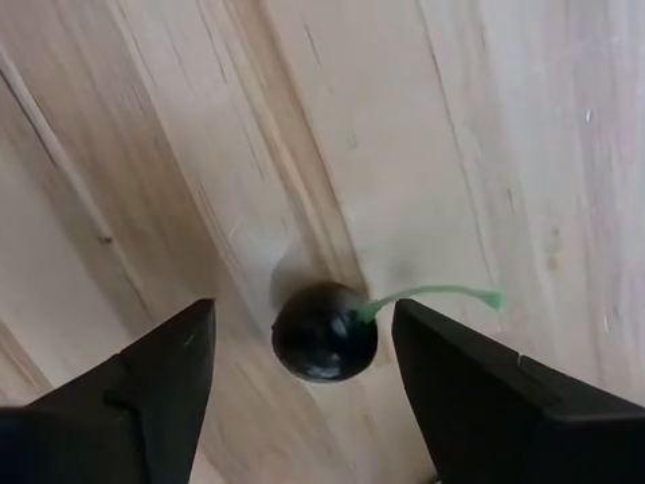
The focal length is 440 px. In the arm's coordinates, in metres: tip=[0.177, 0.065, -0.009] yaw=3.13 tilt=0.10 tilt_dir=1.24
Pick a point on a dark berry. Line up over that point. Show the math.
Dark berry: pixel (325, 331)
Where the gripper would land: (313, 321)
Offset right in the image ≈ 0.002 m
Offset up in the image ≈ 0.002 m
Image right, in the arm's axes = (cos(yaw), sin(yaw)) = (cos(3.13), sin(3.13)) = (-1.000, 0.012)
Image up, in the arm's axes = (-sin(yaw), cos(yaw)) = (-0.012, -1.000)
Move = offset right · image right + offset up · image up = 0.002 · (-1.000, 0.012) + 0.002 · (-0.012, -1.000) = (-0.002, -0.002) m
New position = tip + move = (0.177, 0.065) + (-0.002, -0.002) = (0.175, 0.063) m
Distance to move = √((-0.002)² + (-0.002)²) = 0.003 m
Lined up before moving (within 0.02 m)? 0.003 < 0.02, so yes
